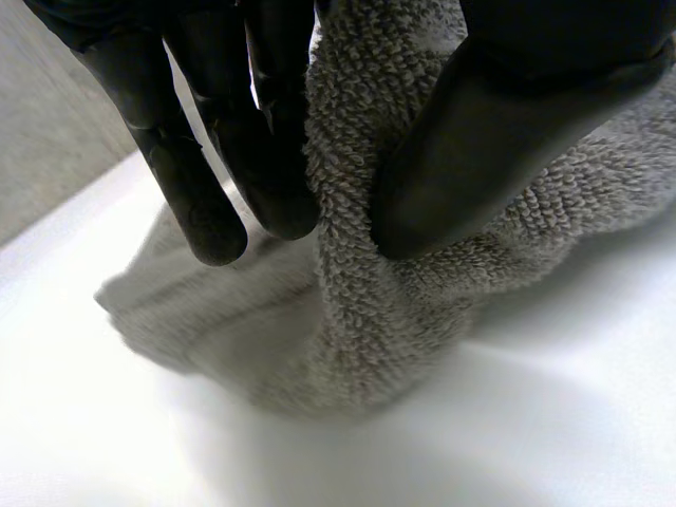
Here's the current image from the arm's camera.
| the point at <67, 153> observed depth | 54 cm |
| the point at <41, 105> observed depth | 51 cm |
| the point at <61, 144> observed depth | 53 cm |
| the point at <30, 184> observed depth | 51 cm |
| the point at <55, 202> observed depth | 54 cm |
